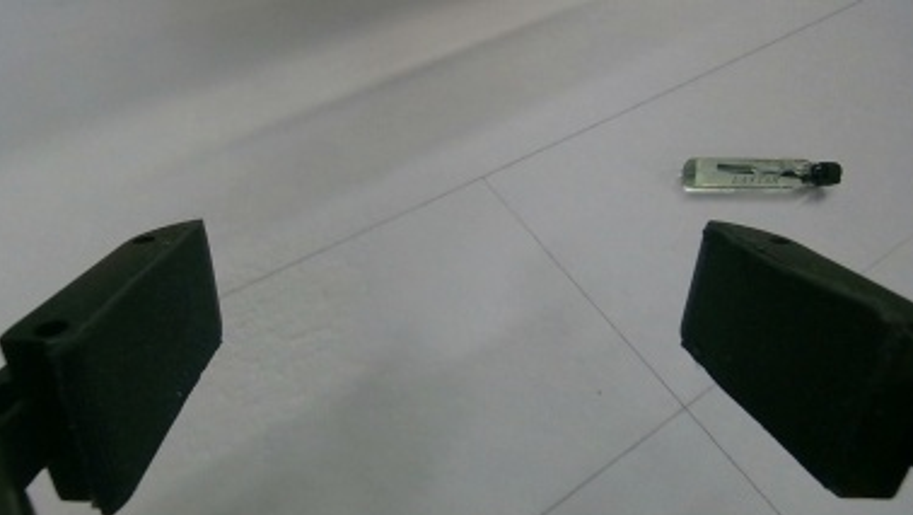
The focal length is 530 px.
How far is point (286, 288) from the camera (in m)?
0.152
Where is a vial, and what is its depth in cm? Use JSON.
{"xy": [759, 175], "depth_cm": 17.5}
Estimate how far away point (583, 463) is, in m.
0.131
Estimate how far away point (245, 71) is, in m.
0.199
